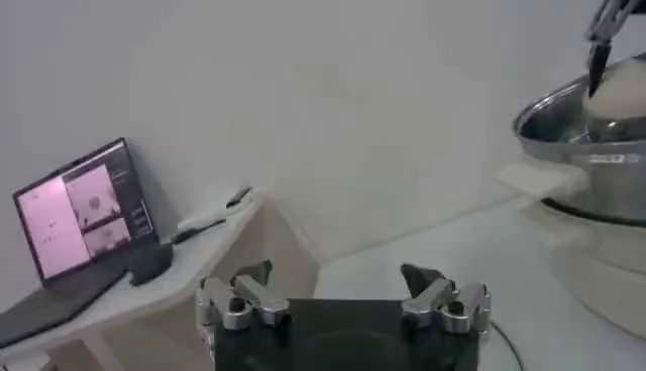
Q1. What distance is the point at (135, 27) from the camera at?
A1. 0.704 metres

Q2. What distance is the point at (610, 322) from the camera at?
A2. 0.368 metres

Q3. What distance is the point at (355, 253) from the camera at?
A3. 0.745 metres

Q4. What distance is the point at (410, 29) from the camera at?
A4. 0.610 metres

Q5. What distance is the point at (172, 200) from the camera at?
A5. 0.809 metres

Q6. What distance is the point at (326, 285) from the camera at?
A6. 0.678 metres

Q7. what is distance of the point at (301, 243) to the camera
A7. 0.772 metres

Q8. Can you estimate how far the point at (410, 29) is from the point at (610, 322)?
A8. 0.528 metres

